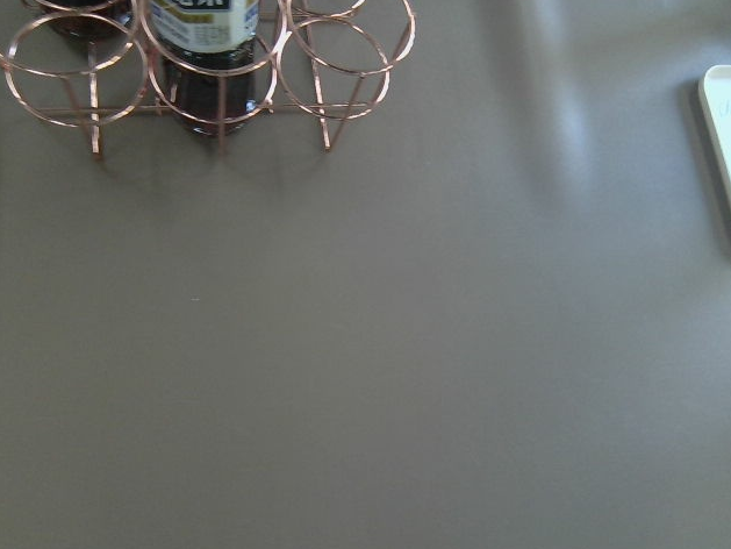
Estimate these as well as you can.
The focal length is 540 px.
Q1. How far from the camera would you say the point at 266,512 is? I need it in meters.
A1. 0.373 meters

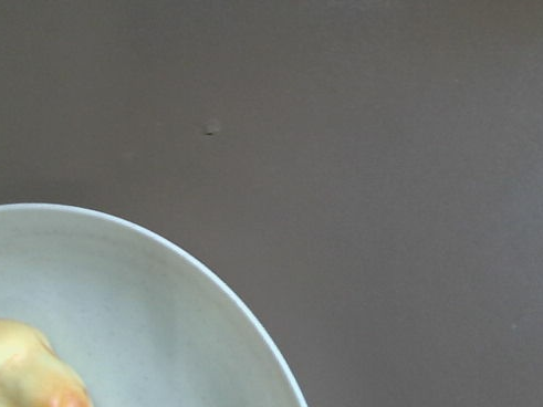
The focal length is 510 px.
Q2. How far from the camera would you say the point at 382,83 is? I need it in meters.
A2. 0.193 meters

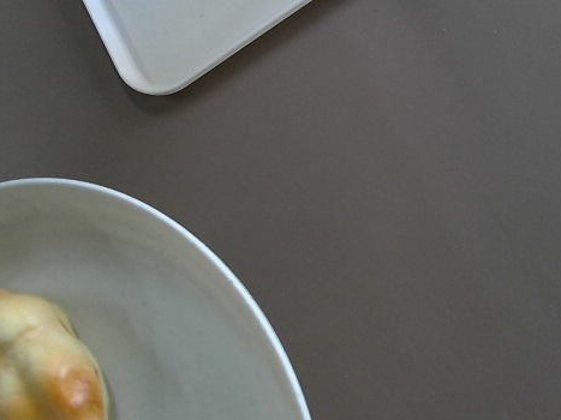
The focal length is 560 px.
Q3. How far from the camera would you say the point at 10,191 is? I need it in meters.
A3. 0.192 meters

